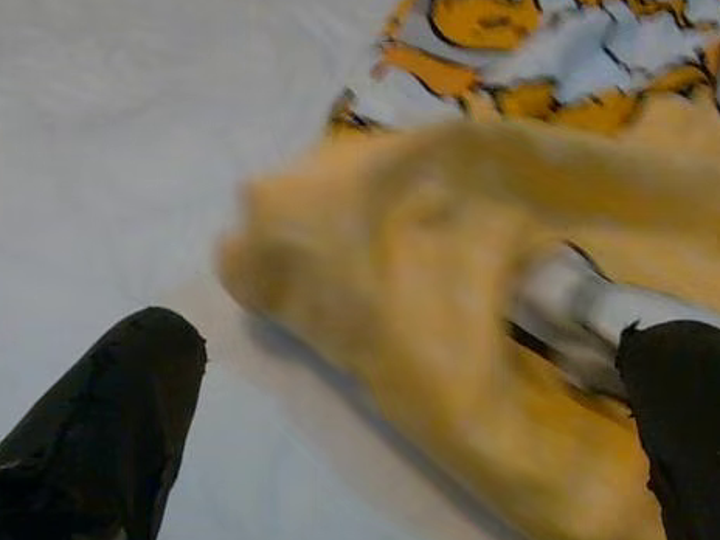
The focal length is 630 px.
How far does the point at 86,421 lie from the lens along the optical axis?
0.224 ft

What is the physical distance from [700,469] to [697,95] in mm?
404

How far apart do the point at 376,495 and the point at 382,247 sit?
0.100 metres

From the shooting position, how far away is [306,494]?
255 mm

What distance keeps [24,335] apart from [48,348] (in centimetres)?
1.8

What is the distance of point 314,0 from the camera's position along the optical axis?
0.603 metres

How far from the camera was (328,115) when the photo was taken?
1.447 feet

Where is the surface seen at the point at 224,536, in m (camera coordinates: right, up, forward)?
(-0.055, -0.108, 0.253)

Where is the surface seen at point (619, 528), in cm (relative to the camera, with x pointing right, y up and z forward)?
(8.6, -8.6, 20.5)

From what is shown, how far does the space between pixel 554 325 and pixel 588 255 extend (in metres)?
0.057

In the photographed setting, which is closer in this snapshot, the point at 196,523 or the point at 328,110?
the point at 196,523

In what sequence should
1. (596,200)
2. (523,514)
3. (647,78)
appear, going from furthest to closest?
(647,78) > (596,200) > (523,514)

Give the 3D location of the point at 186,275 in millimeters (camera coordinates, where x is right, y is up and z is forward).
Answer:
(-91, -3, 334)

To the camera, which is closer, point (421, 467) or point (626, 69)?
point (421, 467)

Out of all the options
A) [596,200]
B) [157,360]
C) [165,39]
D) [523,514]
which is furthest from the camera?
[165,39]

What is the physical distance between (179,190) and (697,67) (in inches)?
13.84

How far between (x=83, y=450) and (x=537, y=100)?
0.391m

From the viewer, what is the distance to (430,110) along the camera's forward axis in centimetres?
41.1

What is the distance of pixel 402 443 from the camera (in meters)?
0.261

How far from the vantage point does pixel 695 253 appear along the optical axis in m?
0.280

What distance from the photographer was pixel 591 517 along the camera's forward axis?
0.207 metres

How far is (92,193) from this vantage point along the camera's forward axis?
39.3 cm

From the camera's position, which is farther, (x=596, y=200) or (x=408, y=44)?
(x=408, y=44)
